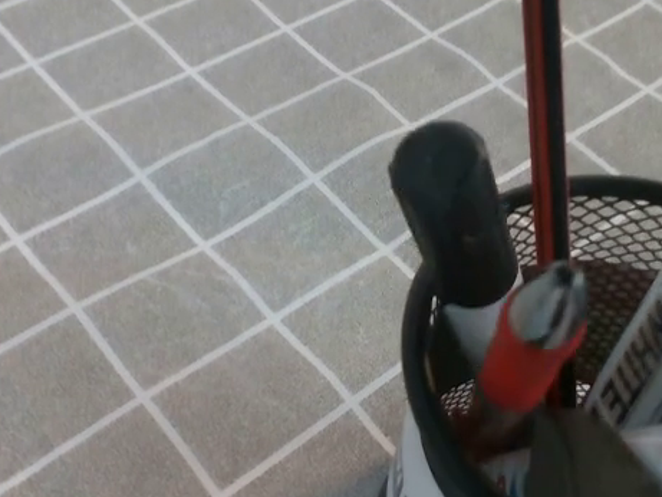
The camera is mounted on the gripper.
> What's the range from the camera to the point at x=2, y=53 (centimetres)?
35.7 cm
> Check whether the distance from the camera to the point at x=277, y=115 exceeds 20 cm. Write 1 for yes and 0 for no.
1
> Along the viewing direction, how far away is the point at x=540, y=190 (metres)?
0.175 m
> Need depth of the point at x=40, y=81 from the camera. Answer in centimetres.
34.8 cm
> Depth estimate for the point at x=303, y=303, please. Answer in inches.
11.2 in
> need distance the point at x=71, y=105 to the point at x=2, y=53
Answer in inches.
1.7 in
